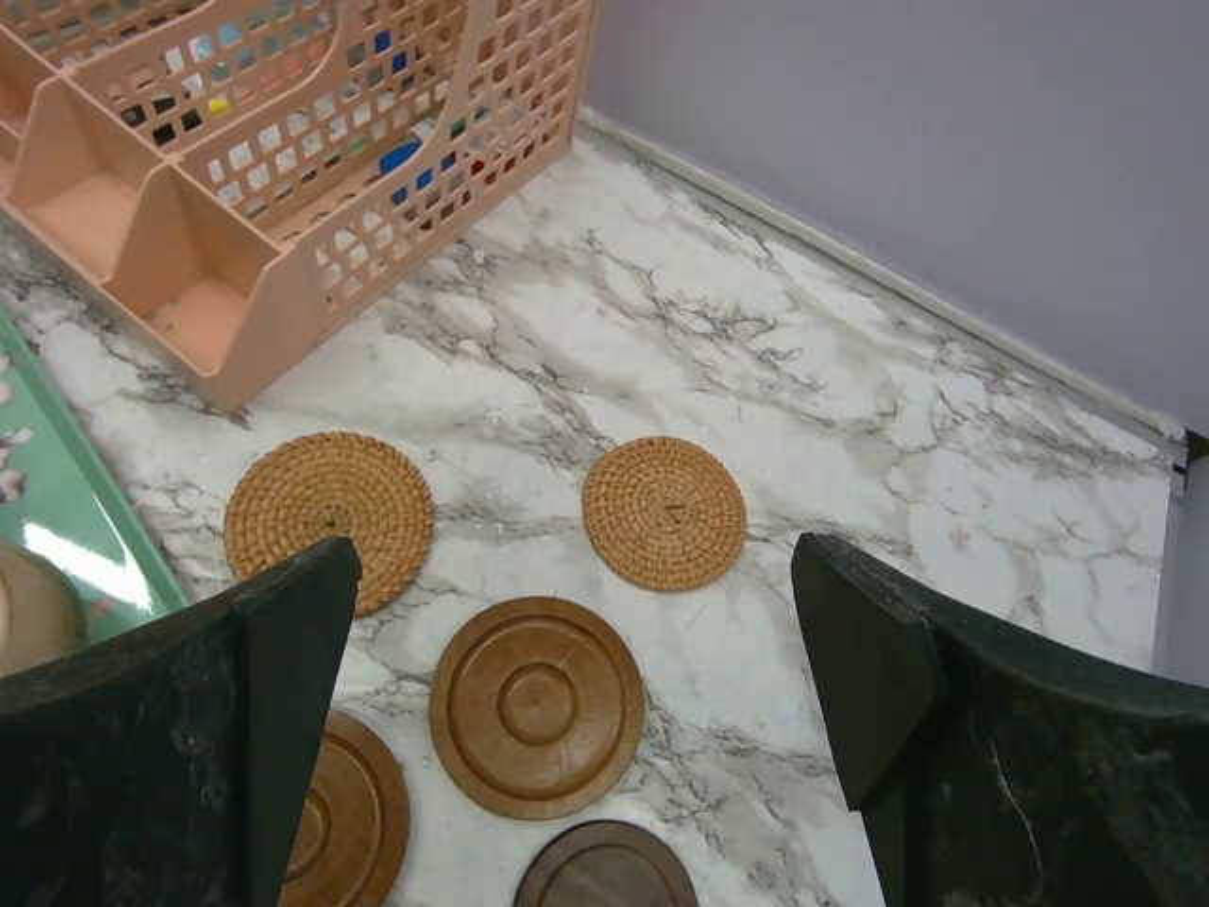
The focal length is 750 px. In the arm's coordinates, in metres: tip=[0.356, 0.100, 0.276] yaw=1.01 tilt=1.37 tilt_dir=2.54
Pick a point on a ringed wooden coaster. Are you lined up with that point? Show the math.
Ringed wooden coaster: pixel (537, 703)
Where the gripper would land if lowered vertically: (487, 729)
Gap right in the image ≈ 0.024 m
Gap up in the image ≈ 0.013 m
Image right, in the arm's axes = (cos(yaw), sin(yaw)) = (cos(1.01), sin(1.01)) = (0.532, 0.847)
Image up, in the arm's axes = (-sin(yaw), cos(yaw)) = (-0.847, 0.532)
Move = gap right · image right + gap up · image up = 0.024 · (0.532, 0.847) + 0.013 · (-0.847, 0.532) = (0.002, 0.027) m
Target = tip + move = (0.356, 0.100) + (0.002, 0.027) = (0.358, 0.127) m
Length of the move = √(0.002² + 0.027²) = 0.027 m
Lined up (within 0.02 m)? 0.027 ≥ 0.02, so no
